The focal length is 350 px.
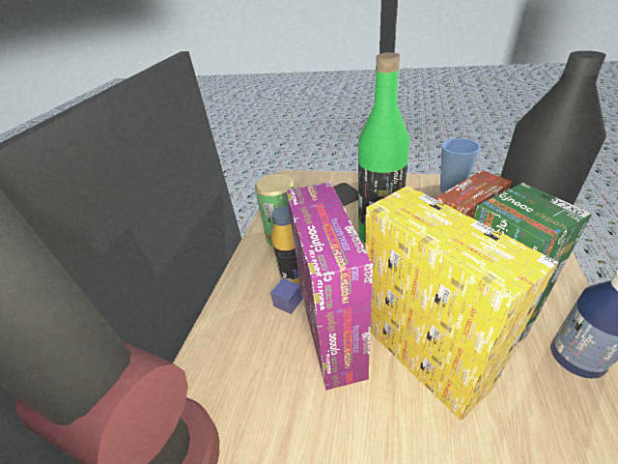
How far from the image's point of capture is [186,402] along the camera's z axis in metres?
0.391

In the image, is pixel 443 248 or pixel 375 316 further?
pixel 375 316

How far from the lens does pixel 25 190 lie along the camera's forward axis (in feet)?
1.399

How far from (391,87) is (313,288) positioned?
0.307m

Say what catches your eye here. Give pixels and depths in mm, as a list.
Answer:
- bottle [382,142]: 490 mm
- box [332,283]: 305 mm
- block [287,296]: 501 mm

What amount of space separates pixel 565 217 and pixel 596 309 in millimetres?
115

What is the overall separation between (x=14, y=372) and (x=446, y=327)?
1.075 feet

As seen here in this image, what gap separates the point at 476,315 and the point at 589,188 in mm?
2510

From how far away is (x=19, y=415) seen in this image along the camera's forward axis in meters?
0.264

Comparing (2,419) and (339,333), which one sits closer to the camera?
(339,333)

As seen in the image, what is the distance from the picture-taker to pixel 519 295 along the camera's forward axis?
0.254 meters

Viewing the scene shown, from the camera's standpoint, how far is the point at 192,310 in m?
0.819

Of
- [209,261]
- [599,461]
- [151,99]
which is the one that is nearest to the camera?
[599,461]

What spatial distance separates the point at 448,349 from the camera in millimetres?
343

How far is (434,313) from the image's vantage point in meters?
0.338

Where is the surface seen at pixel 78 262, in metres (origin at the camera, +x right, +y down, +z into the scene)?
(-0.338, 0.045, 0.507)

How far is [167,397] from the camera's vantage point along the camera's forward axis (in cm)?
28.3

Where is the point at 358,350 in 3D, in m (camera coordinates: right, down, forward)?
(0.055, 0.131, 0.381)
